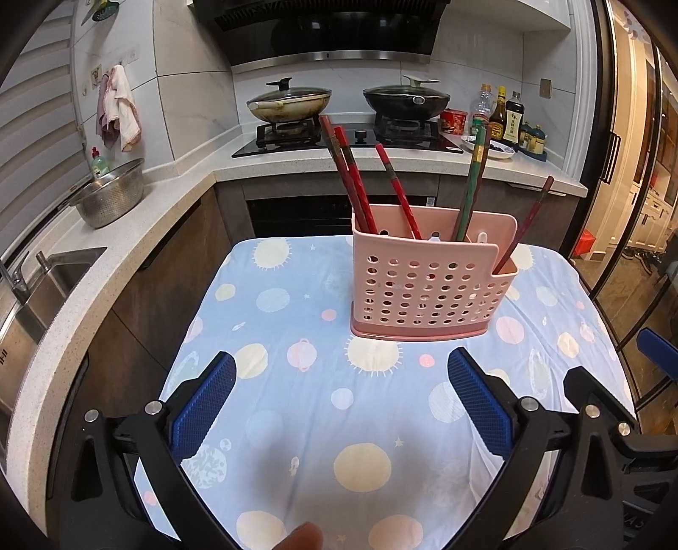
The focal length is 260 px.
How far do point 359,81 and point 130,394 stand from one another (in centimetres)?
136.7

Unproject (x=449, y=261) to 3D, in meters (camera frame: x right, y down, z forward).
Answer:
(0.100, -0.012, 0.222)

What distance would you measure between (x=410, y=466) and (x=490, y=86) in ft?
4.487

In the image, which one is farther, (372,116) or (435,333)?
(372,116)

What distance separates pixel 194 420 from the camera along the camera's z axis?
67mm

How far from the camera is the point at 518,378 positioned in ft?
0.808

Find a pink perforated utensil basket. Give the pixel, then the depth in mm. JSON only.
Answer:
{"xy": [428, 288], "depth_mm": 249}

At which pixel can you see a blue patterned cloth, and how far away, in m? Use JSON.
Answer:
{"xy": [296, 381], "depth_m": 0.267}

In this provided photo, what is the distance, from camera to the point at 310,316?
335 mm

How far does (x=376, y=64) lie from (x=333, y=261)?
105.9 centimetres

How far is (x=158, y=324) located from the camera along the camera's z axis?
48.0cm

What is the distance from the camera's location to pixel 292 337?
12.24 inches

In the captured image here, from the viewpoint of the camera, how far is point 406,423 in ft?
0.744

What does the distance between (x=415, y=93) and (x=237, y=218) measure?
0.732m

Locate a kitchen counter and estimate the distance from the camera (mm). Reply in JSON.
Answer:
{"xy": [126, 237], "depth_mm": 423}

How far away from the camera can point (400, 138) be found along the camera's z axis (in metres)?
0.789

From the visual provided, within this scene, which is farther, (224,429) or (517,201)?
(517,201)

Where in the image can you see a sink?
(37, 288)

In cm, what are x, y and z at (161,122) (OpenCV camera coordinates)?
(-54.8, -46.8, 56.1)

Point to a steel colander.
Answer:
[107, 195]

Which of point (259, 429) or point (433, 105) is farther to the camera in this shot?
point (433, 105)

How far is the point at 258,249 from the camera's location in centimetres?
42.4
